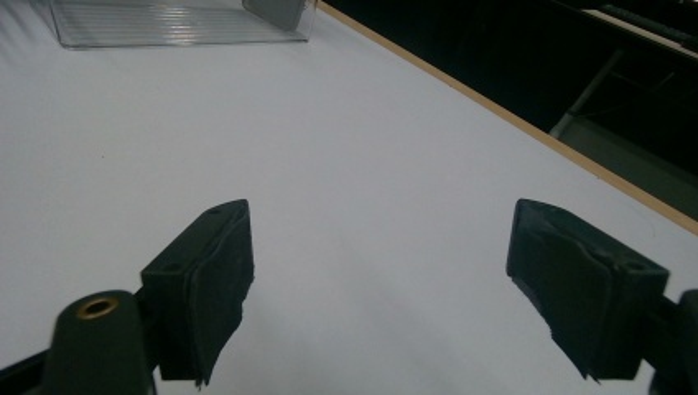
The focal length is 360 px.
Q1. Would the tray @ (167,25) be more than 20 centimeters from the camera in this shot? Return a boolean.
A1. True

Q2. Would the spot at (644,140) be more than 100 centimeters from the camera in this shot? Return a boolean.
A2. True

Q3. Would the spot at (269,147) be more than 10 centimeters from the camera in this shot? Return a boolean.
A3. True

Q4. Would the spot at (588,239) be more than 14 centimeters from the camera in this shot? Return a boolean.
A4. False

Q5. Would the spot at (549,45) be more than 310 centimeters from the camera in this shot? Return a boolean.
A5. False

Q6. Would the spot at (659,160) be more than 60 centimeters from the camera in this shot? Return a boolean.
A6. True

